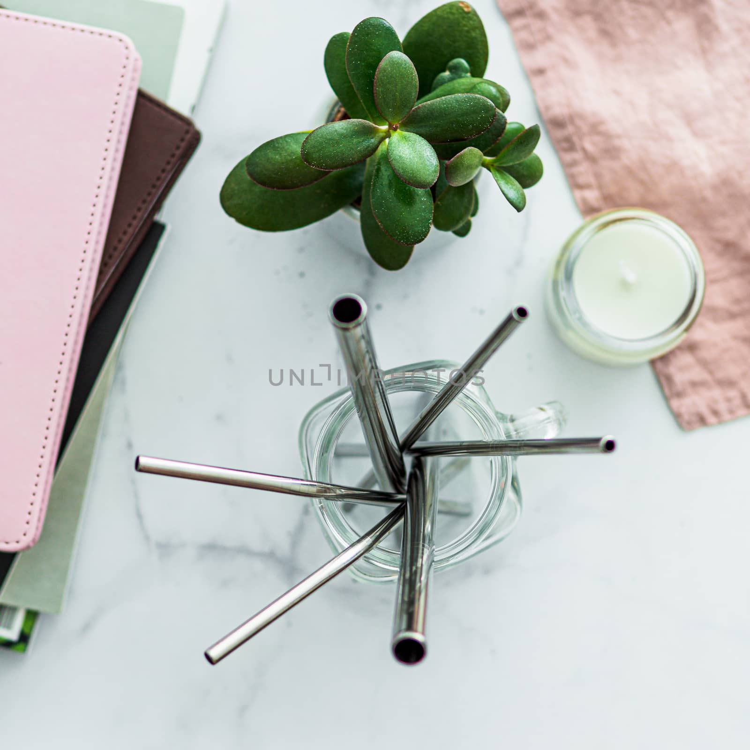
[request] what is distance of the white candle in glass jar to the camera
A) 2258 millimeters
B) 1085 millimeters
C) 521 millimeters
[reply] C)
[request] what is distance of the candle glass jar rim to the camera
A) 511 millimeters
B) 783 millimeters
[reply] A)
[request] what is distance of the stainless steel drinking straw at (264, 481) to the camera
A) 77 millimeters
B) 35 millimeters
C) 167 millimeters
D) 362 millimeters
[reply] D)
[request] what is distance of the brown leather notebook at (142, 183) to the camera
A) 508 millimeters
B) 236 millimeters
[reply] A)
